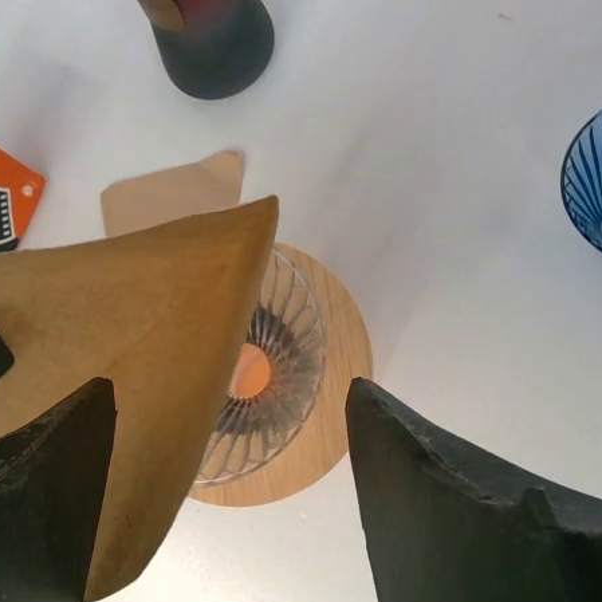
> What depth does the camera see the brown cone-shaped paper coffee filter at pixel (126, 307) at? Give it in centimetres. Return JSON.
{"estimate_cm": 12.7}
> My fingers vs the brown cone-shaped paper coffee filter at pixel (126, 307): how far apart, left to right? Give it in centimetres. Return JSON. Count right as positive.
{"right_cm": -2.2}
